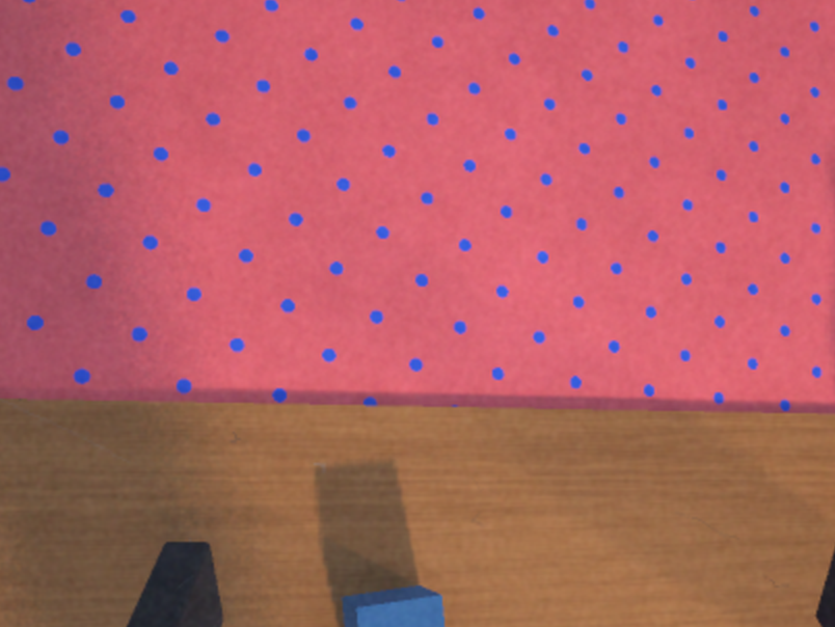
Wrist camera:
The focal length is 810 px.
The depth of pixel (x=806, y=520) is 29.7 centimetres.
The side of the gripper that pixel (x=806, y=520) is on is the right.
